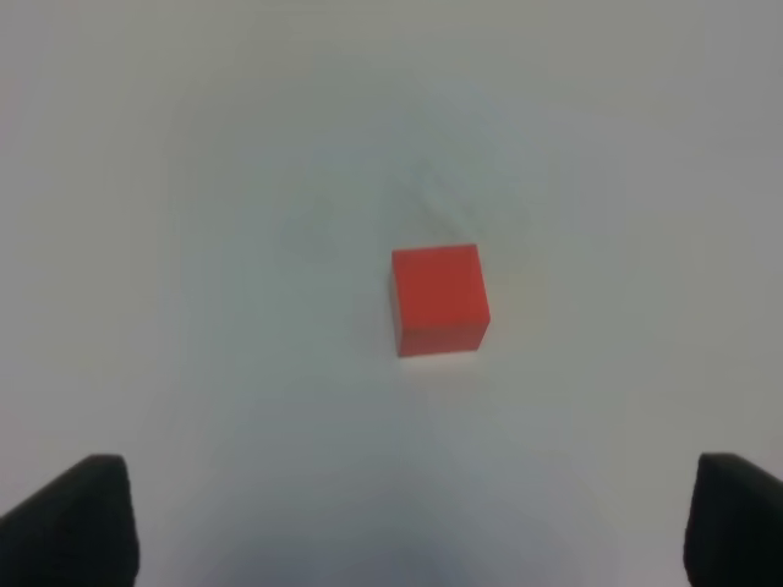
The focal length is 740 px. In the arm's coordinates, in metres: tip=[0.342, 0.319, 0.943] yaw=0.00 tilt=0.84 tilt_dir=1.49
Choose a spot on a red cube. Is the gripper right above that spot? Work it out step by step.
Red cube: at (438, 300)
Going straight down, the gripper lands at: (365, 576)
Error right in the picture ≈ 0.030 m
Error up in the picture ≈ 0.112 m
Picture right, in the arm's axes = (cos(yaw), sin(yaw)) = (cos(0.00), sin(0.00)) = (1.000, 0.000)
Picture up, in the arm's axes = (-sin(yaw), cos(yaw)) = (0.000, 1.000)
Move = error right × picture right + error up × picture up = 0.030 × (1.000, 0.000) + 0.112 × (0.000, 1.000) = (0.030, 0.112) m
New position = tip + move = (0.342, 0.319) + (0.030, 0.112) = (0.372, 0.431) m
Length of the move = √(0.030² + 0.112²) = 0.116 m
Lined up (within 0.02 m)? 0.116 ≥ 0.02, so no
